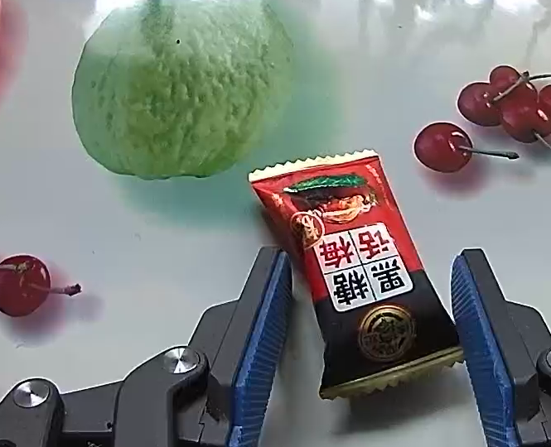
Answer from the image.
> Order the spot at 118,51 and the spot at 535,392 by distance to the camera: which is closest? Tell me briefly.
Looks like the spot at 535,392.
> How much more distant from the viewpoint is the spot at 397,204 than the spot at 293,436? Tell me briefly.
Around 2.4 cm, I think.
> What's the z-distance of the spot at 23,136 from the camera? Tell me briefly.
Estimated at 14.7 cm.
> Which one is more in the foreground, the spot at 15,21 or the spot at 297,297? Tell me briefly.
Going with the spot at 297,297.
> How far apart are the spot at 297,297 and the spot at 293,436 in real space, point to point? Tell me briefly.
I'd say 3.6 cm.
